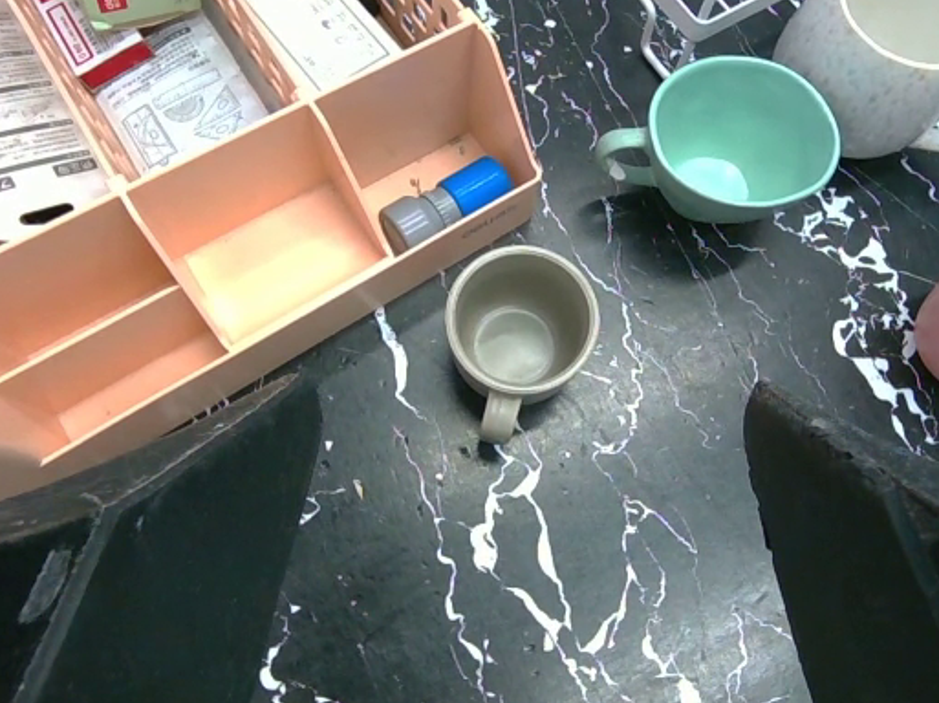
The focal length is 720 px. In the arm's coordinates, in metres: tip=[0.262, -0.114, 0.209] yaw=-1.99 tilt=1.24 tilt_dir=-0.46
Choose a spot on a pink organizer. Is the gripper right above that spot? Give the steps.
Pink organizer: at (259, 244)
Where the gripper would land: (480, 496)
Gap right in the picture ≈ -0.108 m
Gap up in the picture ≈ 0.108 m
Picture right, in the arm's axes = (cos(yaw), sin(yaw)) = (cos(-1.99), sin(-1.99)) = (-0.407, -0.913)
Picture up, in the arm's axes = (-sin(yaw), cos(yaw)) = (0.913, -0.407)
Move = gap right × picture right + gap up × picture up = -0.108 × (-0.407, -0.913) + 0.108 × (0.913, -0.407) = (0.143, 0.055) m
New position = tip + move = (0.262, -0.114) + (0.143, 0.055) = (0.405, -0.059) m
Distance to move = √(0.143² + 0.055²) = 0.153 m
Lined up (within 0.02 m)? 0.153 ≥ 0.02, so no
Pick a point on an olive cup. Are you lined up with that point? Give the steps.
Olive cup: at (520, 321)
Where the gripper would land: (480, 496)
Gap right in the picture ≈ 0.016 m
Gap up in the picture ≈ 0.084 m
Picture right, in the arm's axes = (cos(yaw), sin(yaw)) = (cos(-1.99), sin(-1.99)) = (-0.407, -0.913)
Picture up, in the arm's axes = (-sin(yaw), cos(yaw)) = (0.913, -0.407)
Move = gap right × picture right + gap up × picture up = 0.016 × (-0.407, -0.913) + 0.084 × (0.913, -0.407) = (0.070, -0.049) m
New position = tip + move = (0.262, -0.114) + (0.070, -0.049) = (0.332, -0.163) m
Distance to move = √(0.070² + (-0.049)²) = 0.085 m
Lined up (within 0.02 m)? 0.085 ≥ 0.02, so no
